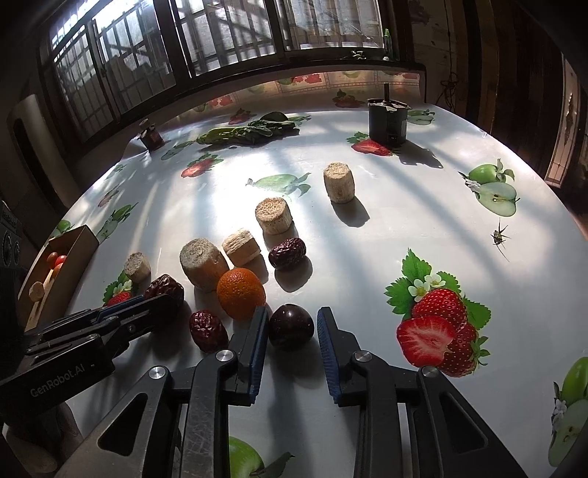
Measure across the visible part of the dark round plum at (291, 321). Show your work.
Real size: about 2.6 cm
Endpoints: (291, 303), (291, 350)
Size in the image = 350 - 303 = 47 px
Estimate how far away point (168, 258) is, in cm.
19.0
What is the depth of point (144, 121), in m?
0.460
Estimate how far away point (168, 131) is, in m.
0.551
